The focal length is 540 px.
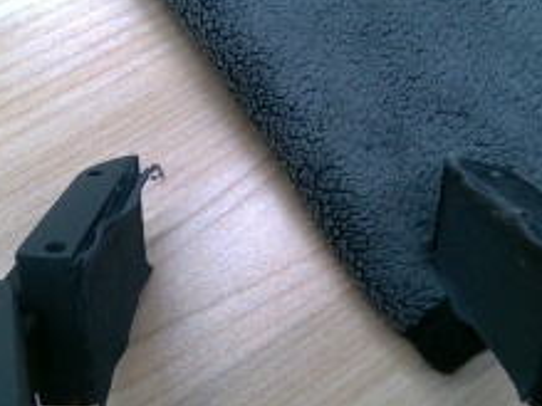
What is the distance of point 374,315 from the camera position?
105 mm

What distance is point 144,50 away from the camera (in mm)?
131

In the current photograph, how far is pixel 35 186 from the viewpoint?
11.3 centimetres

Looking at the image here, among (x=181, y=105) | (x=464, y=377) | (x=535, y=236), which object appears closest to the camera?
(x=535, y=236)

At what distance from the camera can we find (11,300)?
0.211ft

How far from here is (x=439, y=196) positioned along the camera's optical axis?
95 millimetres

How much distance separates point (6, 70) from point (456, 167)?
104 mm

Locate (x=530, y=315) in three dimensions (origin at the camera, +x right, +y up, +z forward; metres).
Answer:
(0.034, -0.015, 0.073)

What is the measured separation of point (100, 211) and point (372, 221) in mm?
47

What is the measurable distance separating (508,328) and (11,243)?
92 mm

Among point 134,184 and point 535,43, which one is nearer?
point 134,184

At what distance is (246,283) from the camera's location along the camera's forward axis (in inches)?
4.26

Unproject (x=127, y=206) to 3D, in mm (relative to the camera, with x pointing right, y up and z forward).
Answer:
(-22, -1, 83)

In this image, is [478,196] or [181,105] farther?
[181,105]

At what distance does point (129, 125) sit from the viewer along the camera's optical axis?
122 mm

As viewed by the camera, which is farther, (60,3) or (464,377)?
(60,3)

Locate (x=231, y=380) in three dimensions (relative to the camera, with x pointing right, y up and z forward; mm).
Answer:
(-8, -33, 100)

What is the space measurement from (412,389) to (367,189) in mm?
39

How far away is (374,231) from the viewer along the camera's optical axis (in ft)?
0.315

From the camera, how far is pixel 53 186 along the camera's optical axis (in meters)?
0.113

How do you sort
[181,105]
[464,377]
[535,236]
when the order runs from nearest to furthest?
[535,236] → [464,377] → [181,105]
